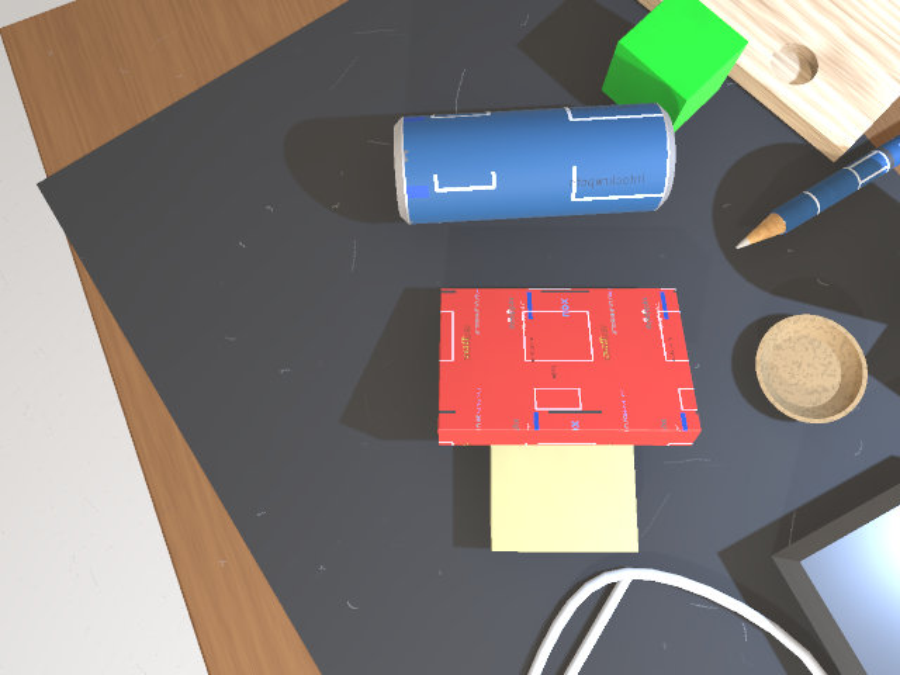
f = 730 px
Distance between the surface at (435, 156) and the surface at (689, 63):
13.5 cm
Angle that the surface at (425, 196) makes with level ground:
52°
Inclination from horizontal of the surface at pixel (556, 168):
30°
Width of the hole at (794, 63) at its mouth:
2.5 cm
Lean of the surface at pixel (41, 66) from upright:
90°
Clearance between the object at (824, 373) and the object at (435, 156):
8.2 cm
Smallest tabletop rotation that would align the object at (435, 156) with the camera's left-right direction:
3°
